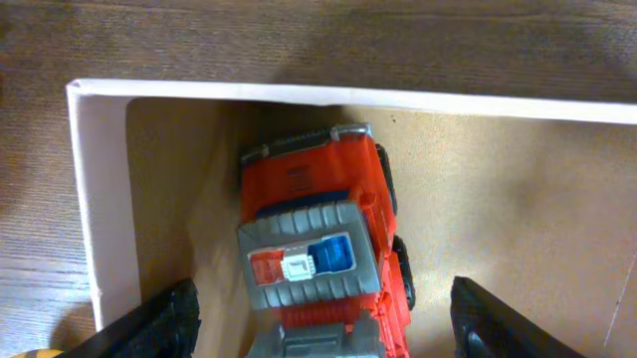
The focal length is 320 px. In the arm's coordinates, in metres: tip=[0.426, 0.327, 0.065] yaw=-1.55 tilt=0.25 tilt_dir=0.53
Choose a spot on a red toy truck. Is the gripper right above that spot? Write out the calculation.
Red toy truck: at (318, 229)
Spot straight below the gripper: (315, 295)
Error right in the image: about 0.000 m
Error up in the image: about 0.019 m
Image right, in the arm's axes = (cos(yaw), sin(yaw)) = (cos(-1.55), sin(-1.55)) = (0.021, -1.000)
Image up, in the arm's axes = (-sin(yaw), cos(yaw)) = (1.000, 0.021)
Move = error right * image right + error up * image up = 0.000 * (0.021, -1.000) + 0.019 * (1.000, 0.021) = (0.019, 0.000) m
Target = tip + move = (0.426, 0.327) + (0.019, 0.000) = (0.445, 0.327) m
Length of the move = sqrt(0.019^2 + 0.000^2) = 0.019 m
Lined up (within 0.02 m)? 0.019 < 0.02, so yes
